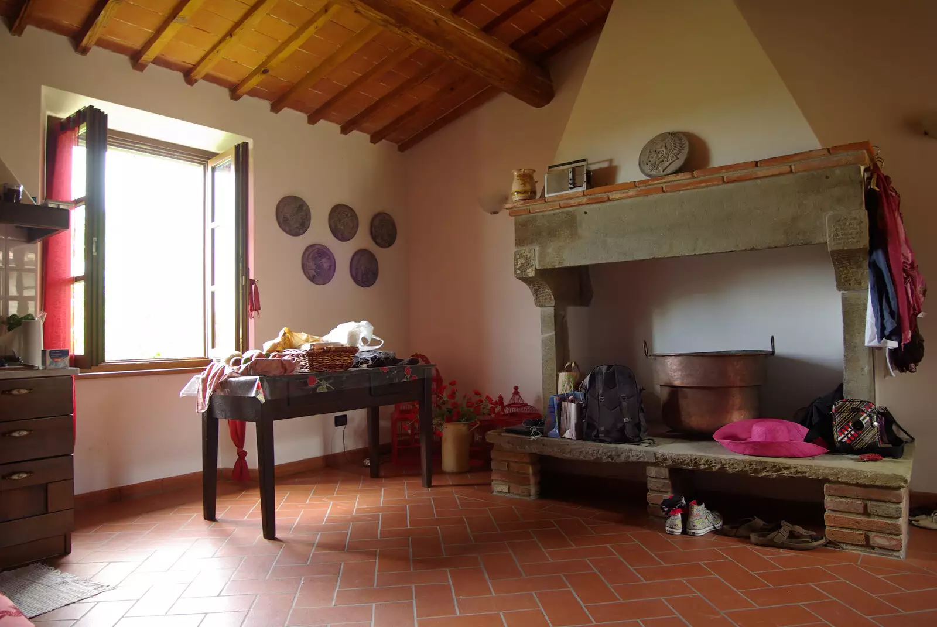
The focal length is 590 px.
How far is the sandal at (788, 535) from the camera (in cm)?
299.0
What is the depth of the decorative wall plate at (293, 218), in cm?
484.0
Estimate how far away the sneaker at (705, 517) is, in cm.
316.8
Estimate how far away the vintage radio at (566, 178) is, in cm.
398.2
